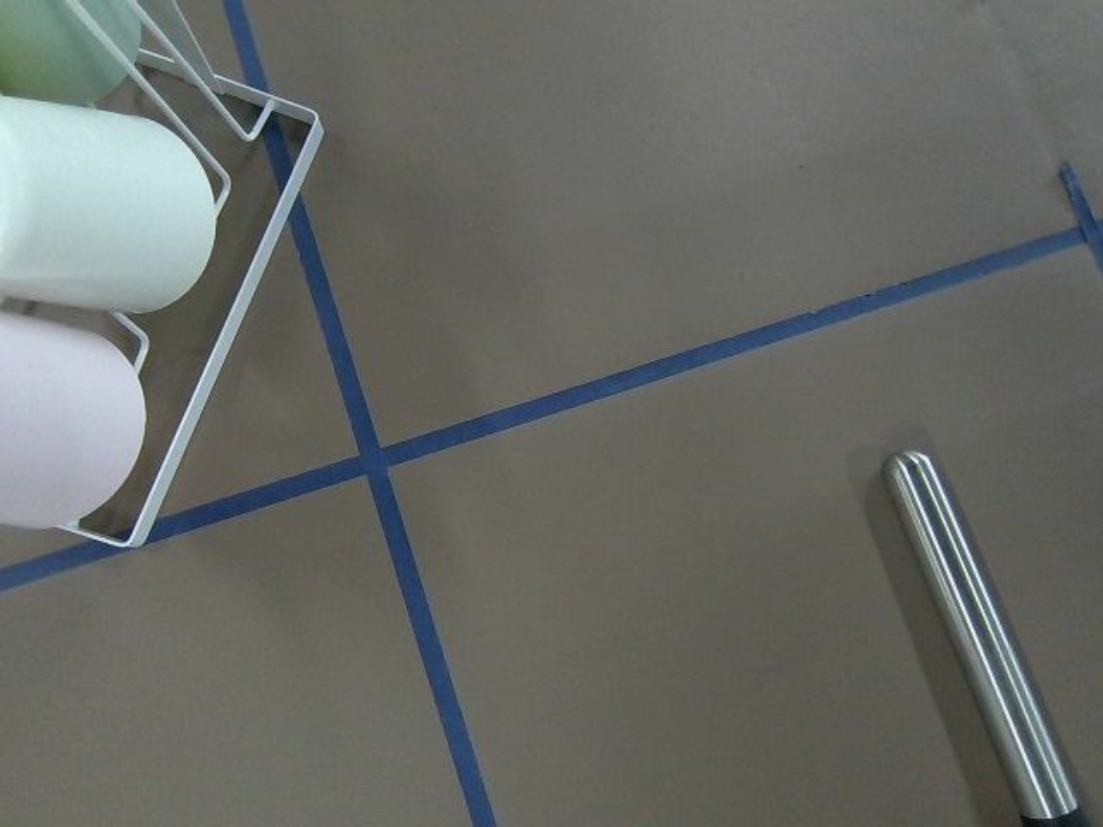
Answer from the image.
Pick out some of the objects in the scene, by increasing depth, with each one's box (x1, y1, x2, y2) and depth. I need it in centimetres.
- white cup: [0, 312, 146, 529]; 25.9 cm
- white cup: [0, 96, 215, 312]; 26.1 cm
- light green cup: [0, 0, 141, 105]; 29.8 cm
- silver metal rod: [884, 451, 1077, 822]; 36.6 cm

